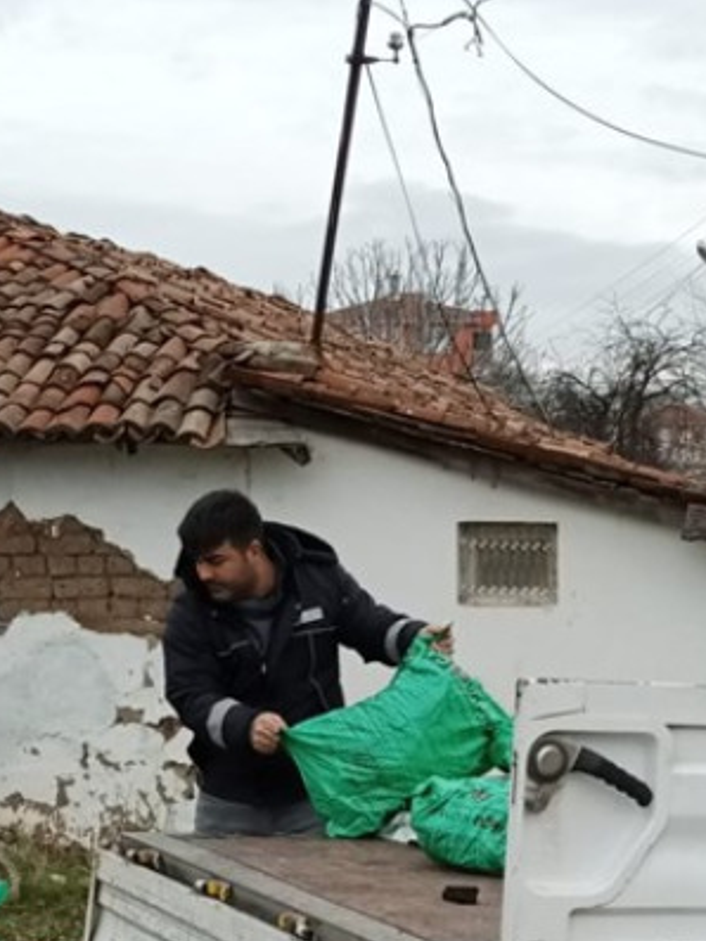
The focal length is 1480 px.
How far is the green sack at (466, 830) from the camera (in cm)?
392.8
